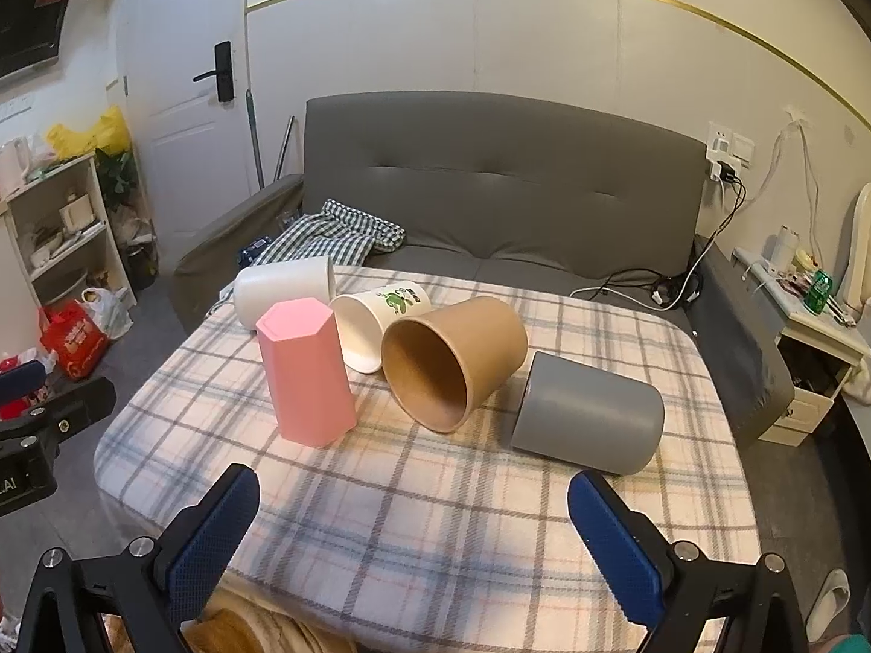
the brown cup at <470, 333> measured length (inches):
4.5
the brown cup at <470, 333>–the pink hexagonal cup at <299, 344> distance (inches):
4.3
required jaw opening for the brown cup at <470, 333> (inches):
2.9
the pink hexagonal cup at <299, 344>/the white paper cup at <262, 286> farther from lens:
white paper cup
